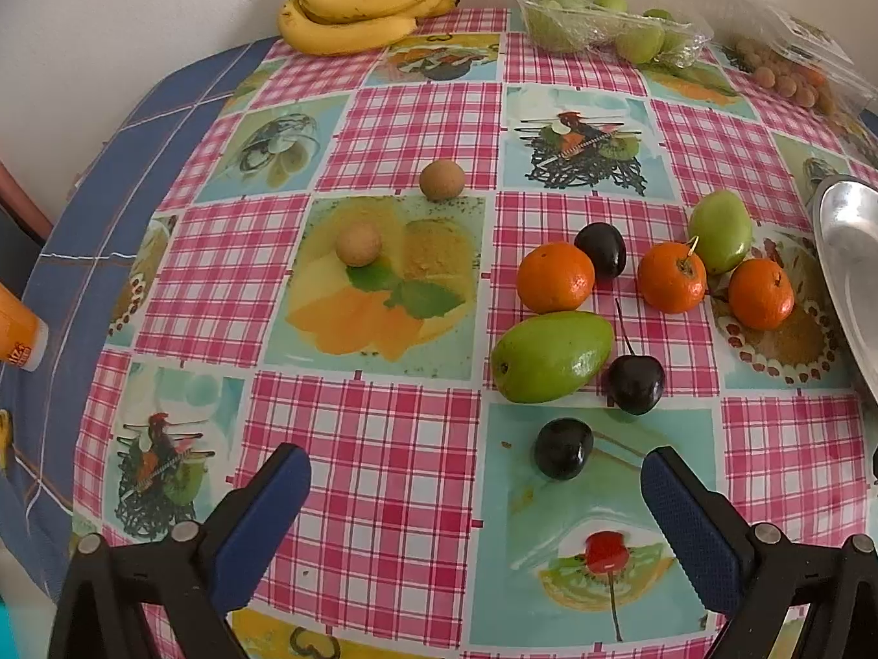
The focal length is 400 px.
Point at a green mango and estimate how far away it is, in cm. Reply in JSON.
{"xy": [550, 354], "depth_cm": 15.8}
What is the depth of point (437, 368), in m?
0.192
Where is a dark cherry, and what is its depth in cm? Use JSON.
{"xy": [564, 442], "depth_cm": 15.4}
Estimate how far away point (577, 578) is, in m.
0.146
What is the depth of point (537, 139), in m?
0.254
